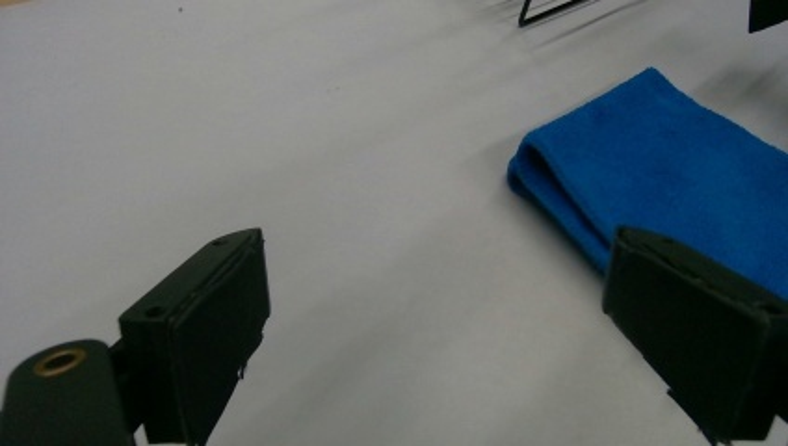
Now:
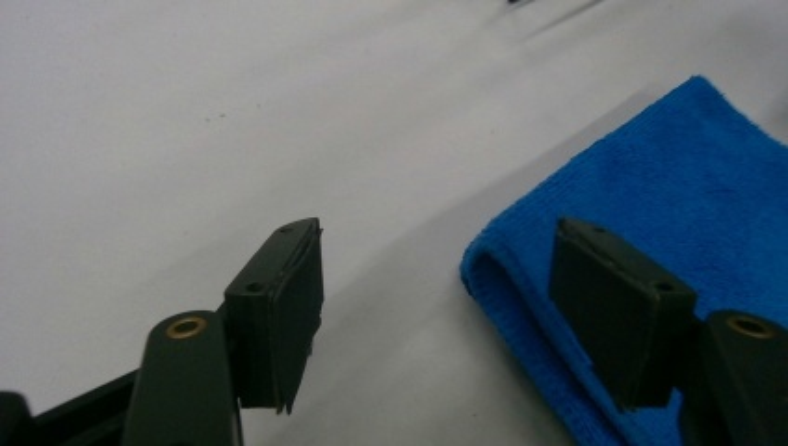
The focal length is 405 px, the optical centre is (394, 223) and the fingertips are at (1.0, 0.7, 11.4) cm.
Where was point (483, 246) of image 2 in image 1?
[527, 142]
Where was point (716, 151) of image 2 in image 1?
[665, 111]
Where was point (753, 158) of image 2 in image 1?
[689, 116]
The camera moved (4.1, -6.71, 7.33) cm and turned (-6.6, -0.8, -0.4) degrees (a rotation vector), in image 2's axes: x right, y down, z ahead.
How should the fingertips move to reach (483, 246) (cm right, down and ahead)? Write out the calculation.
In image 1: (527, 142)
Lens distortion: small
With the camera's turn undone = (527, 142) rotated by (6.6, 0.8, 0.4) degrees = (538, 93)
Disparity in y = 93 - 246 = -153 px
Pixels from centre = 93 - 223 = -130 px
Depth = (focal length · move down - pixels from centre · move ahead) / disparity = (405 · (-6.71) - (-130) · 7.33) / (-153) = (-2717.55 - (-952.9)) / (-153) = -1764.65 / (-153) = 11.5 cm
Right of the camera = (x - centre x) · depth / focal length = (483 - 394) · 11.5 / 405 = 2.5 cm
Down from the camera = (y - centre y) · depth / focal length = (246 - 223) · 11.5 / 405 = 0.7 cm
Offset = (right, down, depth) - fingertips = (2.5, 0.7, 11.5) - (1.0, 0.7, 11.4) = (1.5, 0.0, 0.1) cm
Between the fingers? yes
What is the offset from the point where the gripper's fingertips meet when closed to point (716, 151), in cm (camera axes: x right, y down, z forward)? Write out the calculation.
In image 1: (665, 111)
Lens distortion: small
With the camera's turn undone = (665, 111) rotated by (6.6, 0.8, 0.4) degrees = (685, 60)
Disparity in y = 60 - 151 = -91 px
Pixels from centre = 60 - 223 = -163 px
Depth = (focal length · move down - pixels from centre · move ahead) / disparity = (405 · (-6.71) - (-163) · 7.33) / (-91) = (-2717.55 - (-1194.79)) / (-91) = -1522.76 / (-91) = 16.7 cm
Right of the camera = (x - centre x) · depth / focal length = (716 - 394) · 16.7 / 405 = 13.3 cm
Down from the camera = (y - centre y) · depth / focal length = (151 - 223) · 16.7 / 405 = -3.0 cm
Offset = (right, down, depth) - fingertips = (13.3, -3.0, 16.7) - (1.0, 0.7, 11.4) = (12.3, -3.7, 5.3) cm
Between the fingers? no
